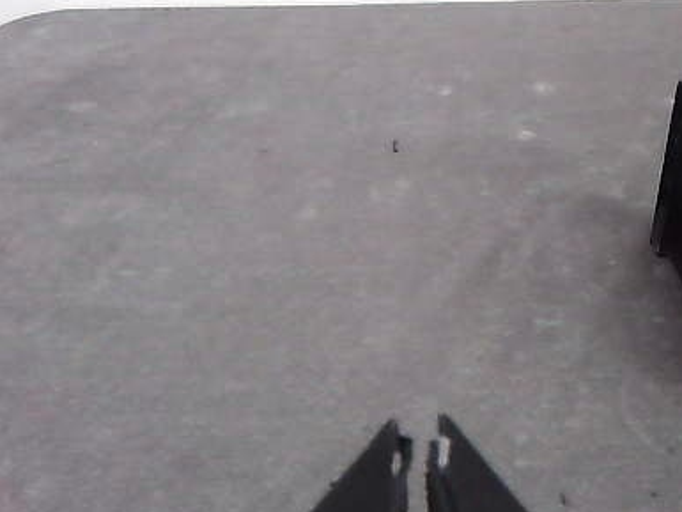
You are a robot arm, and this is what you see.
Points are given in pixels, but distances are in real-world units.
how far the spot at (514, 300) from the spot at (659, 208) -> 83mm
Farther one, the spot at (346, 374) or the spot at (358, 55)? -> The spot at (358, 55)
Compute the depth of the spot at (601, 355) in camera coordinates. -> 302mm
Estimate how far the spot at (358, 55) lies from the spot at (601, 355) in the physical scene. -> 363mm
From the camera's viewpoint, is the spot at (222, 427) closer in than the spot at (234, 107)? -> Yep
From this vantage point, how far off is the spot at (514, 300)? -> 337mm
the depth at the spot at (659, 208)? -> 352mm
